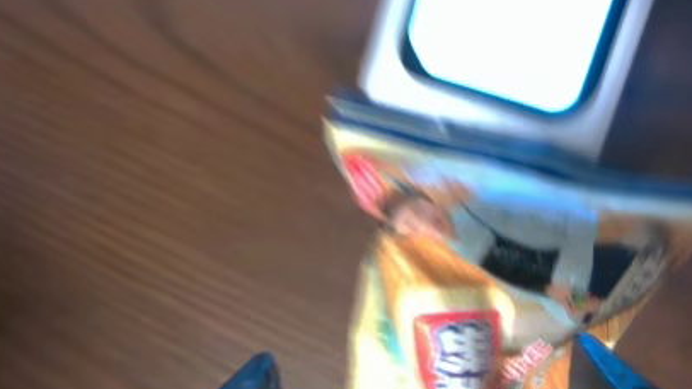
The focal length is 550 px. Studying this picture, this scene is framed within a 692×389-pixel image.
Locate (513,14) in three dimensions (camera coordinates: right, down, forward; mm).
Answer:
(58, -62, 183)

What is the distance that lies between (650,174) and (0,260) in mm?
308

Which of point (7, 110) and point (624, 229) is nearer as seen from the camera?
point (624, 229)

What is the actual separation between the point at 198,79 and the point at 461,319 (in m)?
0.192

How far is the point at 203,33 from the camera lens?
0.291m

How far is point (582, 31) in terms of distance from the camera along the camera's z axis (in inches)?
6.93

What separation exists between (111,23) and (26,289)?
5.49 inches

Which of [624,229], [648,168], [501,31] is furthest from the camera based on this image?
[648,168]

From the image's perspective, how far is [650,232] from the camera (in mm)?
150

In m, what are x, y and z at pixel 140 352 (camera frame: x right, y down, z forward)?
(-0.092, 0.071, 0.263)

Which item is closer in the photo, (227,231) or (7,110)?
(227,231)

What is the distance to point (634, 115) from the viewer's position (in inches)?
9.39

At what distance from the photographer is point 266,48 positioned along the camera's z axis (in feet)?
0.925

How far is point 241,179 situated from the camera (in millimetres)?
270

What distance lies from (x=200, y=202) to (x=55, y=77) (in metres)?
0.107

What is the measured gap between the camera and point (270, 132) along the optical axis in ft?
0.894

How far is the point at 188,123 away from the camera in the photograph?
0.925ft

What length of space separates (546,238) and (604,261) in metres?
0.018

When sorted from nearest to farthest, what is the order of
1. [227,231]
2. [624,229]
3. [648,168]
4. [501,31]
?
[624,229], [501,31], [648,168], [227,231]

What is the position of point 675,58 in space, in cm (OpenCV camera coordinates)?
(15.3, -6.3, 24.0)

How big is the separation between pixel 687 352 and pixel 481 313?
12.5 centimetres

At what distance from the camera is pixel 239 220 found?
266 millimetres

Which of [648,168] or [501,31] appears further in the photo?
[648,168]
